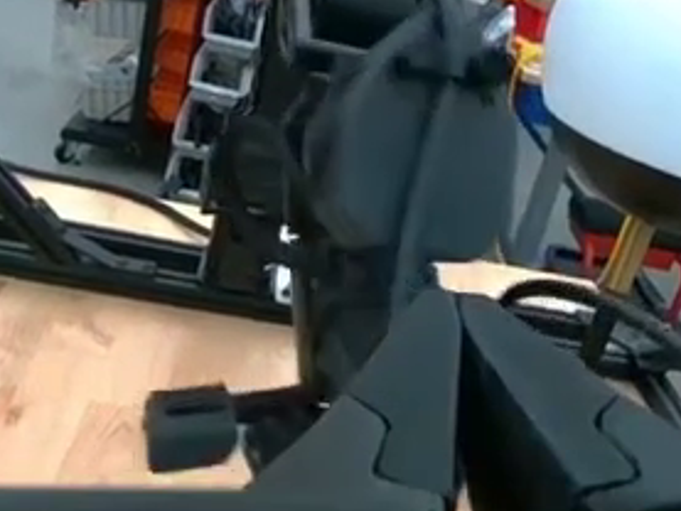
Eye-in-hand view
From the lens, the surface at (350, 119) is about 9.2 inches away.
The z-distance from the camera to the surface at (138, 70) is 101.7 inches.
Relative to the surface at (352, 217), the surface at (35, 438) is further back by 10.4 inches.
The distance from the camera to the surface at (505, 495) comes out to 3.2 inches.
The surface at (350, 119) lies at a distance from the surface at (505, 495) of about 6.6 inches.
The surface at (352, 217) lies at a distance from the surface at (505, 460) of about 6.4 inches.
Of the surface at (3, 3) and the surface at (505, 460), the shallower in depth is the surface at (505, 460).
